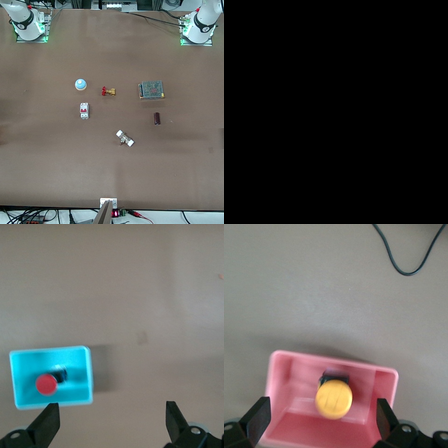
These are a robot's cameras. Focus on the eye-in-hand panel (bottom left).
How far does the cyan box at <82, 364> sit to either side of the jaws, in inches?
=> Left: 3 in.
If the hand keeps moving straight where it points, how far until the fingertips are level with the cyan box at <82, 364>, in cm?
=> 25 cm.
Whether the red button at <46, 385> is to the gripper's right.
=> No.
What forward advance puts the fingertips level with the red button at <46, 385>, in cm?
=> 16 cm.
